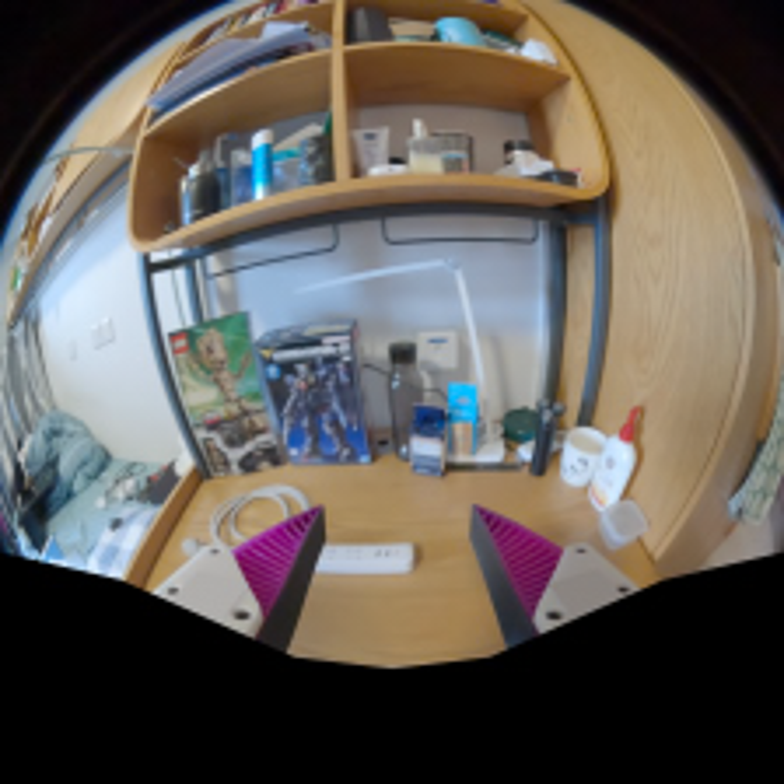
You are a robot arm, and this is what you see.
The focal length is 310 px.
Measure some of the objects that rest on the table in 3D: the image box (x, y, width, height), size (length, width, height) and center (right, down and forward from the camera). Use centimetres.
- white power strip: [315, 542, 98, 32]; [14.8, 4.4, 2.9]; [-4.3, 26.1, 42.3] cm

